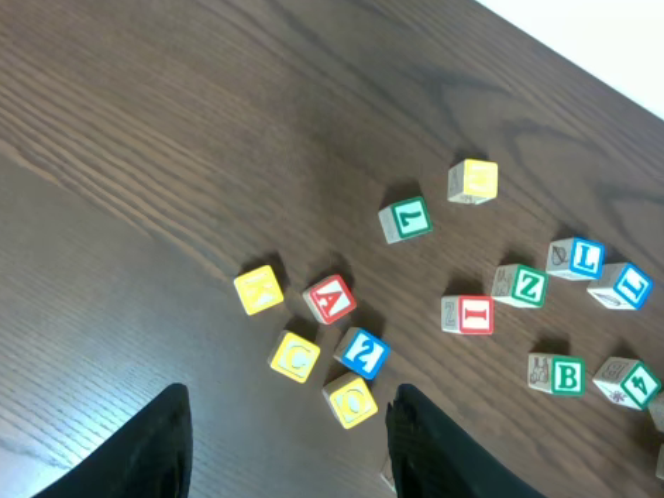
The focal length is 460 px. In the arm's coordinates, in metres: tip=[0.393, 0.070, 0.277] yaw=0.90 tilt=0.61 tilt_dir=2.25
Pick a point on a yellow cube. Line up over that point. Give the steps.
Yellow cube: pixel (257, 282)
Spot straight below the gripper: (231, 336)
Offset right in the image ≈ 0.017 m
Offset up in the image ≈ 0.043 m
Image right, in the arm's axes = (cos(yaw), sin(yaw)) = (cos(0.90), sin(0.90)) = (0.622, 0.783)
Image up, in the arm's axes = (-sin(yaw), cos(yaw)) = (-0.783, 0.622)
Move = offset right × image right + offset up × image up = 0.017 × (0.622, 0.783) + 0.043 × (-0.783, 0.622) = (-0.023, 0.040) m
Goal = tip + move = (0.393, 0.070) + (-0.023, 0.040) = (0.370, 0.110) m
Distance to move = √((-0.023)² + 0.040²) = 0.046 m
Already lined up (within 0.02 m)? 0.046 ≥ 0.02, so no
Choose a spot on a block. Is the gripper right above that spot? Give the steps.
Block: pixel (623, 288)
Spot straight below the gripper: (231, 336)
Offset right in the image ≈ 0.333 m
Offset up in the image ≈ 0.042 m
Image right, in the arm's axes = (cos(yaw), sin(yaw)) = (cos(0.90), sin(0.90)) = (0.622, 0.783)
Image up, in the arm's axes = (-sin(yaw), cos(yaw)) = (-0.783, 0.622)
Move = offset right × image right + offset up × image up = 0.333 × (0.622, 0.783) + 0.042 × (-0.783, 0.622) = (0.174, 0.287) m
Goal = tip + move = (0.393, 0.070) + (0.174, 0.287) = (0.567, 0.357) m
Distance to move = √(0.174² + 0.287²) = 0.336 m
Lined up (within 0.02 m)? 0.336 ≥ 0.02, so no
